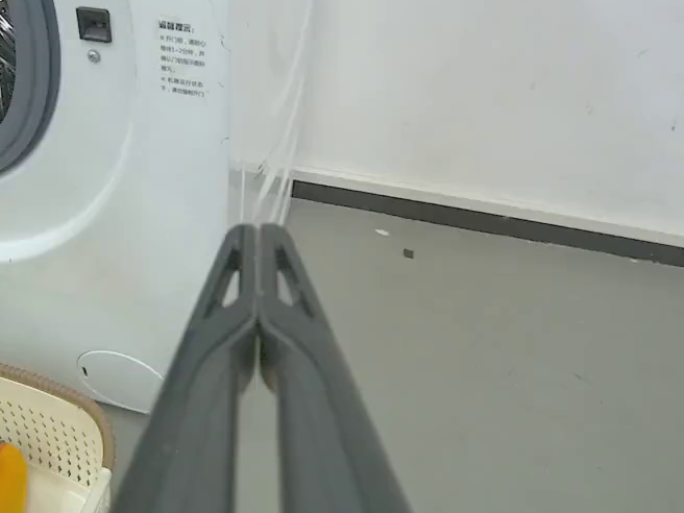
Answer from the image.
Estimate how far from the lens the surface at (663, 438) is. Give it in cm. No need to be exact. ~75cm.
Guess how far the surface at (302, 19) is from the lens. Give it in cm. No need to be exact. ~63cm.
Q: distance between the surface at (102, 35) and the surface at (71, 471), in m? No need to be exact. ~0.46m.
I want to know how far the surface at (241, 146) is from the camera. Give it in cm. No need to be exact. ~39cm.
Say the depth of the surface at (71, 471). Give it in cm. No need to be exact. ~53cm.
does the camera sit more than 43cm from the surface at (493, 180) Yes.
